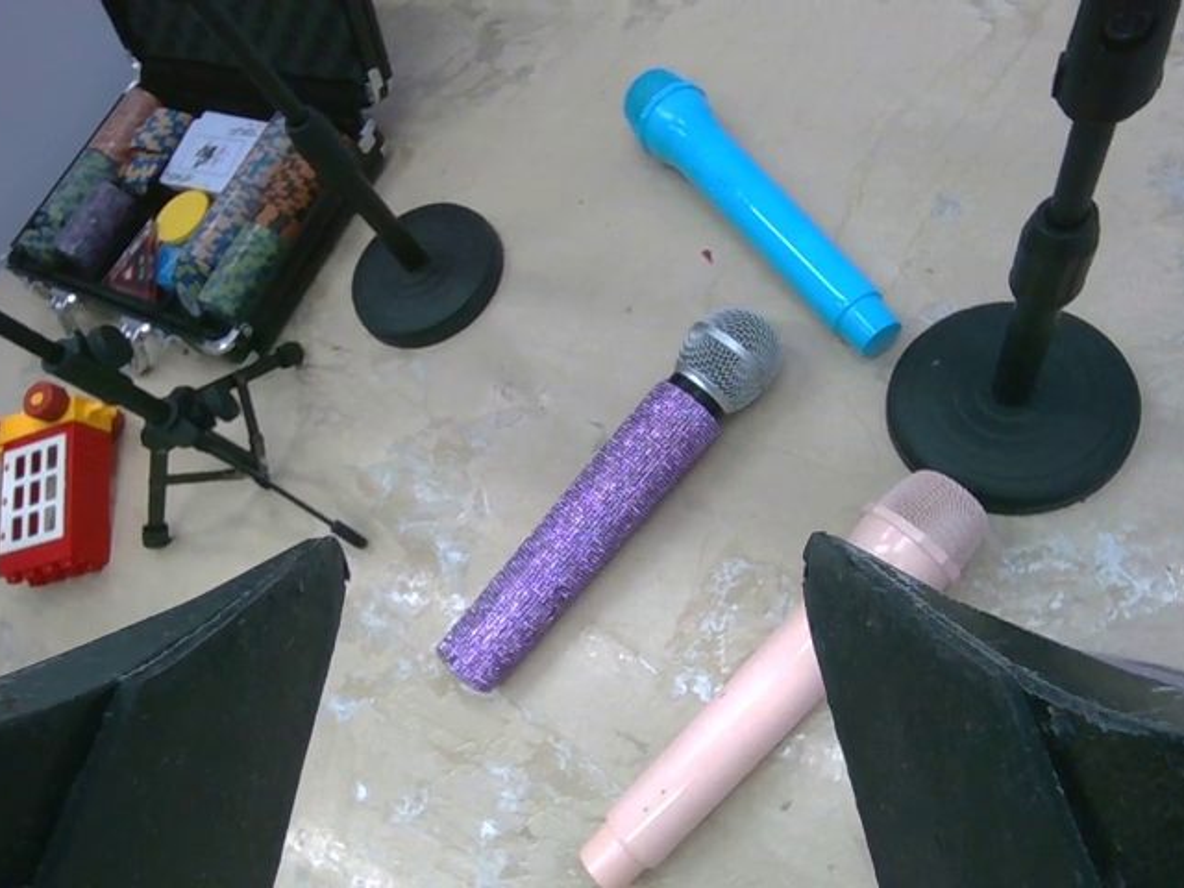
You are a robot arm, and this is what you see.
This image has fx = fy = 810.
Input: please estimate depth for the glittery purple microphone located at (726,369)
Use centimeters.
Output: approx. 40.3 centimeters
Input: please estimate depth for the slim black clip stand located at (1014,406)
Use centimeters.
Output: approx. 37.6 centimeters
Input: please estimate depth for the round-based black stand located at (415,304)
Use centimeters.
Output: approx. 52.6 centimeters
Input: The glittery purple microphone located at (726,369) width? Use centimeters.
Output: approx. 4.1 centimeters
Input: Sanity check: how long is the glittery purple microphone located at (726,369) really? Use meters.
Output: approx. 0.235 meters
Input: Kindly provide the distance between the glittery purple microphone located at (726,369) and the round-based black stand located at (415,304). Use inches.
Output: approx. 8.9 inches
